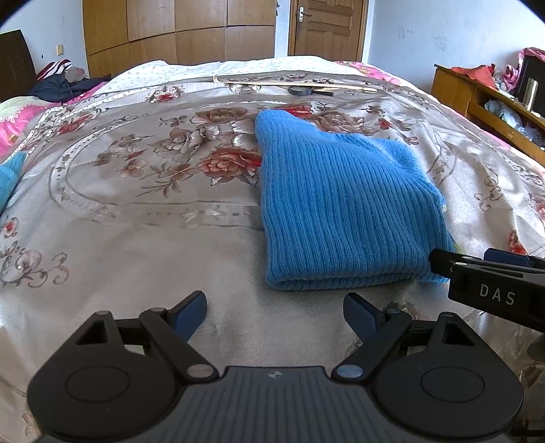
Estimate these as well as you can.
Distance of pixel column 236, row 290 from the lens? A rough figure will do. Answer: Roughly 0.17 m.
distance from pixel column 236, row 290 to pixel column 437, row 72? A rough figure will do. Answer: Roughly 1.77 m.
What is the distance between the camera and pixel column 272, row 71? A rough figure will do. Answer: Roughly 0.80 m.
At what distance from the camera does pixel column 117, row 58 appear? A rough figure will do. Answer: Roughly 1.43 m.
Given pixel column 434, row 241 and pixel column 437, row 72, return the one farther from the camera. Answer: Pixel column 437, row 72.
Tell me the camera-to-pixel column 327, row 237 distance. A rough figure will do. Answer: Roughly 0.17 m.
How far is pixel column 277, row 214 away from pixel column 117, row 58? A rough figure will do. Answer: Roughly 2.34 m.
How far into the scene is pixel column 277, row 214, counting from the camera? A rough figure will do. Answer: Roughly 0.18 m.
